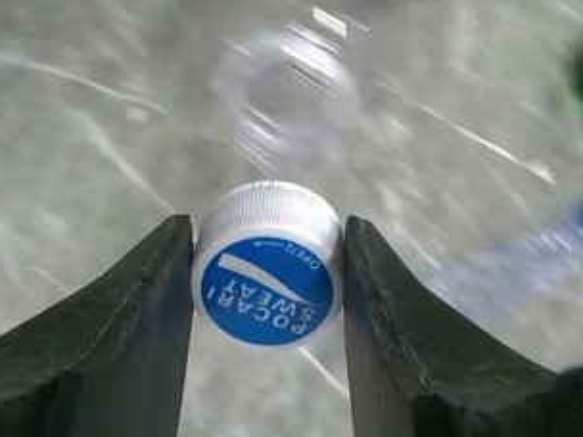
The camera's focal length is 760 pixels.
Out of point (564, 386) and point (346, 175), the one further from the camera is point (346, 175).
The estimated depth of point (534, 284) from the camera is twenty-three inches.
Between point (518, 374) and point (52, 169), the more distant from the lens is point (52, 169).
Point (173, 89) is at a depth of seventeen inches.
